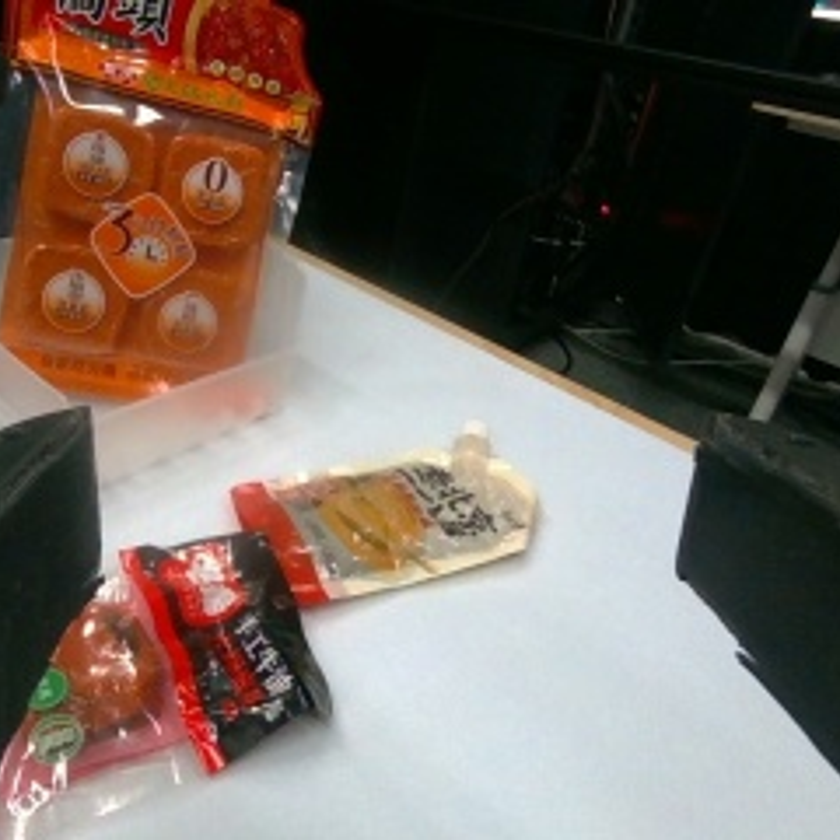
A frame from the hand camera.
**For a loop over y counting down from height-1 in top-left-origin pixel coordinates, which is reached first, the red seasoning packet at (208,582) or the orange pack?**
The red seasoning packet.

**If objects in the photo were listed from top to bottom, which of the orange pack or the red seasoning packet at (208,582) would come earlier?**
The orange pack.

